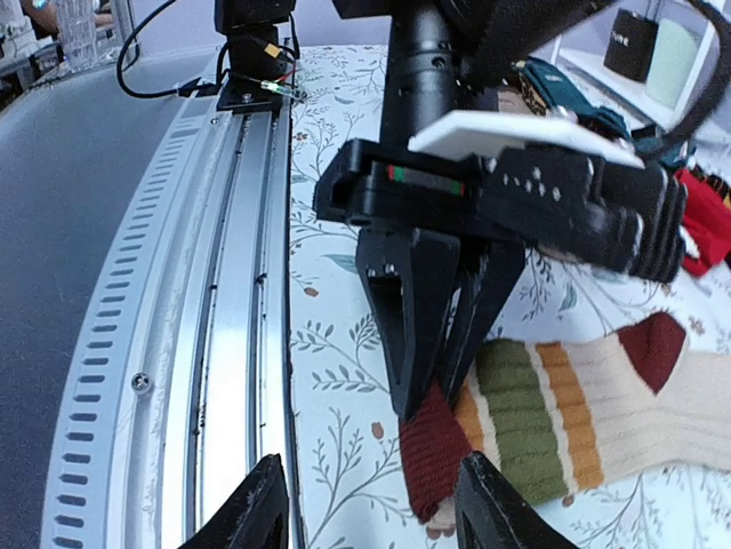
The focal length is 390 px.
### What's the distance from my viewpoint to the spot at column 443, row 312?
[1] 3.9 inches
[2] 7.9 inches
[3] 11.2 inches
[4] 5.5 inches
4

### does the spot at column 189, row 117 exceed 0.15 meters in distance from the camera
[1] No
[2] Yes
2

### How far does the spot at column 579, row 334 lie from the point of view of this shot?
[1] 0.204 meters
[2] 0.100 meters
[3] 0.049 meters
1

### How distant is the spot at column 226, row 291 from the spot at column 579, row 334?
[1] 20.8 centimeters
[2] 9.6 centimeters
1

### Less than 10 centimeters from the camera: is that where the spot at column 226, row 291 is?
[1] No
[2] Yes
1

